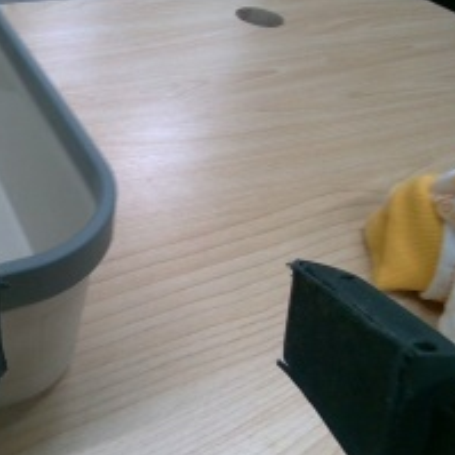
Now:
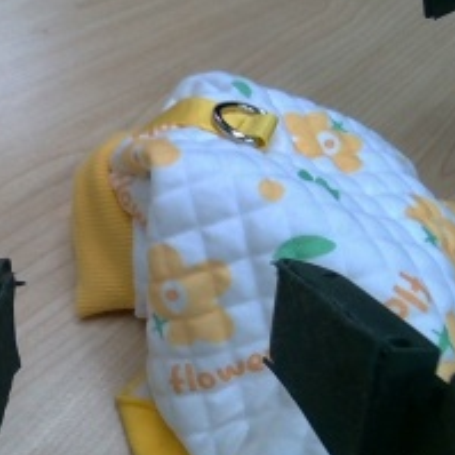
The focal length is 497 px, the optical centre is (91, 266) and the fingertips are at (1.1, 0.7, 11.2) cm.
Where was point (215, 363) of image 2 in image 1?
out of view
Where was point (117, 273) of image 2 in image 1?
[420, 261]
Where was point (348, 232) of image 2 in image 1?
out of view
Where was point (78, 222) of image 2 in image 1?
[391, 224]
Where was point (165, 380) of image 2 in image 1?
out of view
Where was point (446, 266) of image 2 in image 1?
out of view
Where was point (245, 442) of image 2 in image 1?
out of view
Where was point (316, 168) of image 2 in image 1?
out of view
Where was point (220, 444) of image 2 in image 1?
out of view
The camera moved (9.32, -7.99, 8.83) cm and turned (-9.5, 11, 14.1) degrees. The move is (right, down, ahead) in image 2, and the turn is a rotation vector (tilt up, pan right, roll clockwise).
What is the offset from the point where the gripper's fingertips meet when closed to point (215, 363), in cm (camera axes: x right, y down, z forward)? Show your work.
Match in image 1: out of view, so can't triangulate
Depth by eye ≈ 13.5 cm
Right of the camera = (x − centre x) × depth ÷ focal length = (215 − 91) × 13.5 ÷ 497 = 3.4 cm
Down from the camera = (y − centre y) × depth ÷ focal length = (363 − 266) × 13.5 ÷ 497 = 2.6 cm
From the fingertips = (right, down, depth) − fingertips = (3.4, 2.6, 13.5) − (1.1, 0.7, 11.2) = (2.3, 1.9, 2.3) cm
Is that point where the fingertips would close? no
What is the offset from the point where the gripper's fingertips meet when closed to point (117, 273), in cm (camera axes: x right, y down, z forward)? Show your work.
Match in image 1: (420, 261)
Lens distortion: small
Corrected for the turn = (420, 261) rotated by (9.5, -11, -14.1) degrees = (285, 119)
Disparity in x = 285 − 117 = 168 px
Pixels from centre = 285 − 91 = 194 px
Depth = (focal length × move right − pixels from centre × move ahead) ÷ disparity = (497 × 9.32 − 194 × 8.83) ÷ 168 = (4632.04 − 1713.02) ÷ 168 = 2919.02 ÷ 168 = 17.4 cm
Right of the camera = (x − centre x) × depth ÷ focal length = (117 − 91) × 17.4 ÷ 497 = 0.9 cm
Down from the camera = (y − centre y) × depth ÷ focal length = (273 − 266) × 17.4 ÷ 497 = 0.2 cm
From the fingertips = (right, down, depth) − fingertips = (0.9, 0.2, 17.4) − (1.1, 0.7, 11.2) = (-0.2, -0.5, 6.2) cm
Is that point where the fingertips would close? no
